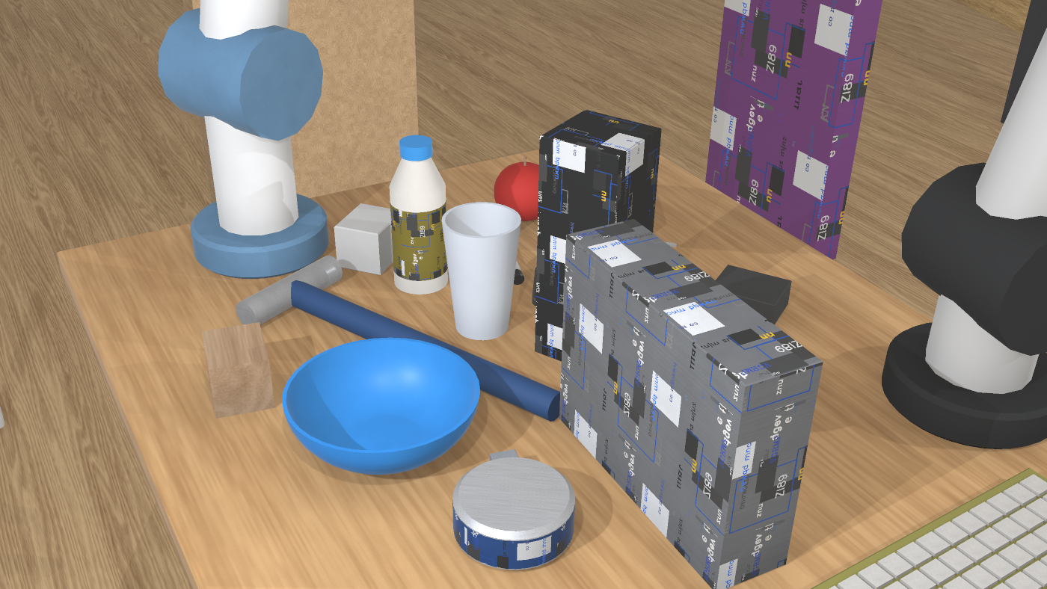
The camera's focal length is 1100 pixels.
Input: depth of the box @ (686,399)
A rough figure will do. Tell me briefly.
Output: Estimated at 709 mm.
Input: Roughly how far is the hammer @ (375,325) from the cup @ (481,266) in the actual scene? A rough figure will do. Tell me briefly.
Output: Roughly 110 mm in a straight line.
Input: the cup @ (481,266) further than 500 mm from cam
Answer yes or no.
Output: Yes
